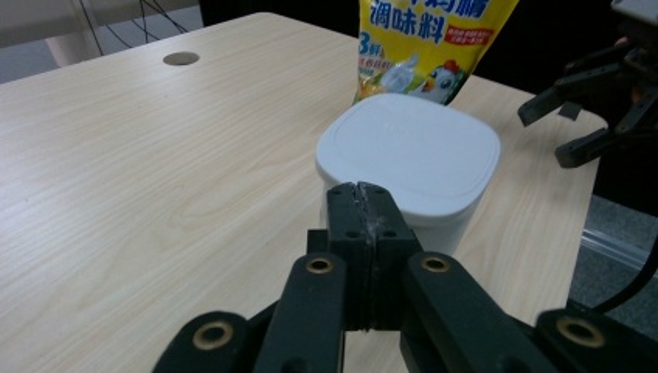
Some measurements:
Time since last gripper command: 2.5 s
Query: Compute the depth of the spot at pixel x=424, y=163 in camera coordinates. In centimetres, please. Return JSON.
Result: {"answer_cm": 14.4}
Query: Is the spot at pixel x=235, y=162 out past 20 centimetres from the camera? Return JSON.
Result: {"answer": true}
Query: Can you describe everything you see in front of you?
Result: A white tub with a rounded-square lid sits on a pale wood-grain table, just beyond my black gripper. Behind it is a yellow packet with Chinese writing and a cartoon chicken on it. Another black gripper reaches in from the right, and there are some cables and a round hole in the tabletop towards the upper left.
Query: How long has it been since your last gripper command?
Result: It has been 2.5 seconds since my last gripper command.
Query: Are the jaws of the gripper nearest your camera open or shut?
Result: Shut
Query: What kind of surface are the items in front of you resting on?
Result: A light wood-grain table
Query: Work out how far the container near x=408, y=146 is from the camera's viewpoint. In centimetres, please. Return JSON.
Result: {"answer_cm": 15.3}
